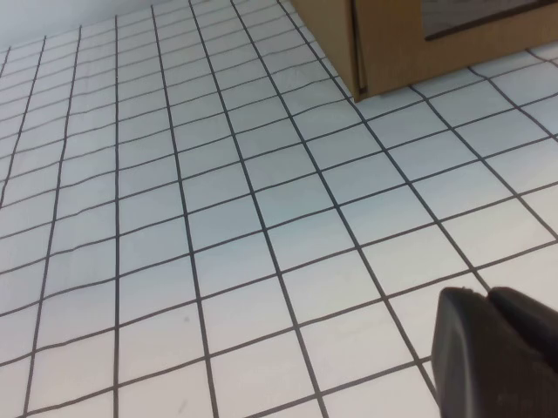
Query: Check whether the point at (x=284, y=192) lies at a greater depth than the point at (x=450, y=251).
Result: Yep
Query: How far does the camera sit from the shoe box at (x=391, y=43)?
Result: 38.0 cm
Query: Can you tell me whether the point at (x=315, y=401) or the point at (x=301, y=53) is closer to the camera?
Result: The point at (x=315, y=401)
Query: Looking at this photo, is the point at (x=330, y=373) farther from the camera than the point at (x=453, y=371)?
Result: Yep
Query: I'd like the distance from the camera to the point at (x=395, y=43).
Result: 38.0 cm
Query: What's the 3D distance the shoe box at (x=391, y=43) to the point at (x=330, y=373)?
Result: 24.4 cm
